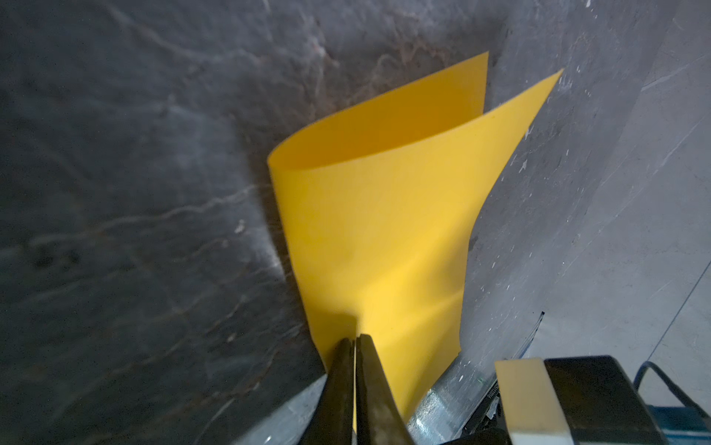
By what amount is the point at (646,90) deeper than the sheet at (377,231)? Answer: Roughly 385 millimetres farther from the camera.
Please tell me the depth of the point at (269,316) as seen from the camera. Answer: Close to 67 millimetres.
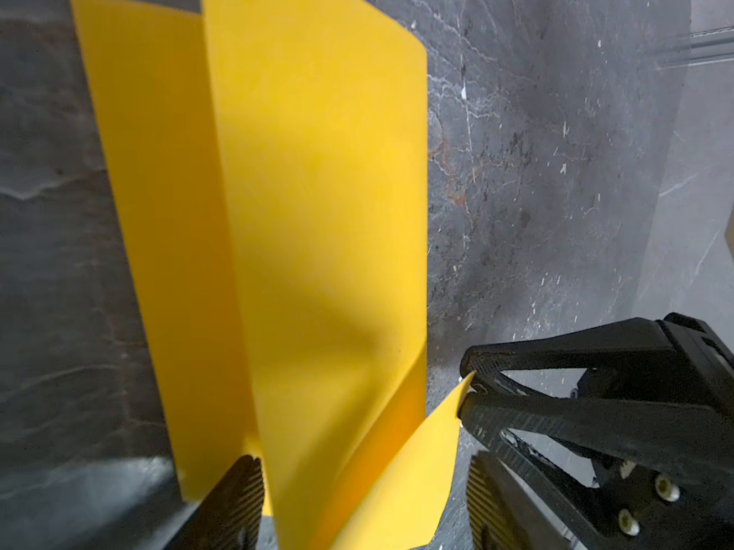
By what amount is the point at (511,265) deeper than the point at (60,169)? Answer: Roughly 150 millimetres farther from the camera.
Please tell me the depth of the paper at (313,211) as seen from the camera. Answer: Close to 97 millimetres.
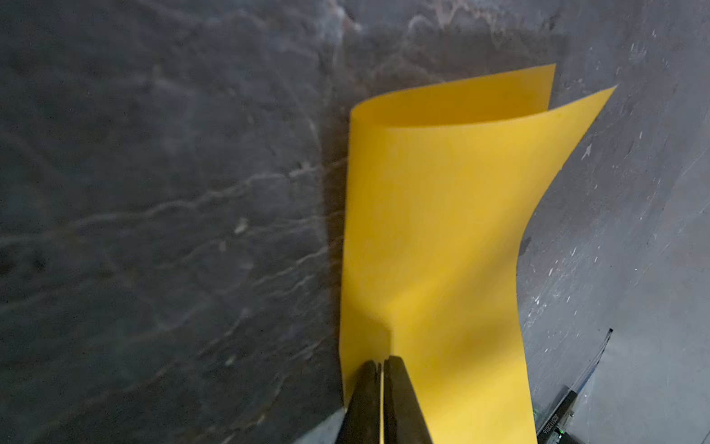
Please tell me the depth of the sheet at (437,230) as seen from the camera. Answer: Close to 87 millimetres.
